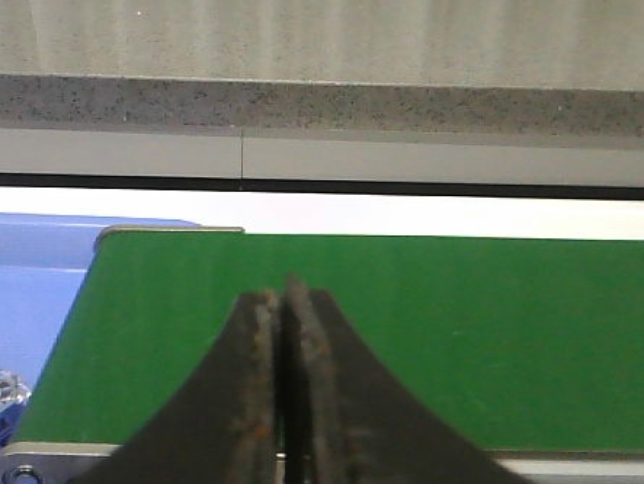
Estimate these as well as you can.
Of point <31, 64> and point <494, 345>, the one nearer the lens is point <494, 345>.
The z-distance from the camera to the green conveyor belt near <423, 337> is 318 mm.
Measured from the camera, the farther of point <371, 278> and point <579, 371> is point <371, 278>.
